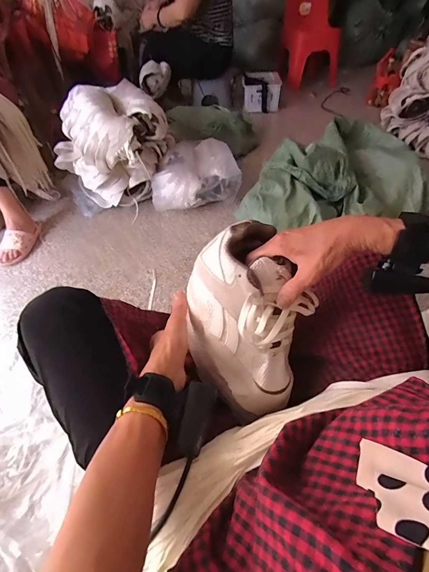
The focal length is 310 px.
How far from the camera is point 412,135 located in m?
1.48

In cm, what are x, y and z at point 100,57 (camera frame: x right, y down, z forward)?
(-58.3, -116.6, 160.3)

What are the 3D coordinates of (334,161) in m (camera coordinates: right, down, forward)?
(0.396, -0.411, 1.035)

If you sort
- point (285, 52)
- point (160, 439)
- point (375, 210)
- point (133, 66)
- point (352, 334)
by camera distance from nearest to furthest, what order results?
point (160, 439), point (352, 334), point (375, 210), point (133, 66), point (285, 52)

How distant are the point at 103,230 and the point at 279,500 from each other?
3.846 feet

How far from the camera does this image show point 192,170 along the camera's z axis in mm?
1210

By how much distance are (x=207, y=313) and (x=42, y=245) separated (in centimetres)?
102.5

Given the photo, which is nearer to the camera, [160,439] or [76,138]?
[160,439]

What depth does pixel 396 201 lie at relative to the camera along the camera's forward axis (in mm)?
1060

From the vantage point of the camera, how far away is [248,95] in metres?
1.88

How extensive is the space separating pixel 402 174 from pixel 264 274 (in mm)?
922

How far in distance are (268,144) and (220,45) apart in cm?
57.4

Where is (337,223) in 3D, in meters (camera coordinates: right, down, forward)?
(0.135, -0.068, 0.345)

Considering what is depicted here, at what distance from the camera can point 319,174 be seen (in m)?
1.05

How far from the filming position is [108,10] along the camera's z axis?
1.51m

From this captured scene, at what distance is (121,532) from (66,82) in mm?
1872

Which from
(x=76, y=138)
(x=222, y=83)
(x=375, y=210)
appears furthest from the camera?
(x=222, y=83)

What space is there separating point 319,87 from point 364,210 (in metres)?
1.55

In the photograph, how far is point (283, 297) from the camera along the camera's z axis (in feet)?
1.23

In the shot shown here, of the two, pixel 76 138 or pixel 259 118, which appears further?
pixel 259 118

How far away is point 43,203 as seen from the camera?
133.5cm

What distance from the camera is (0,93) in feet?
3.75

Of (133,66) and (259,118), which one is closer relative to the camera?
(133,66)
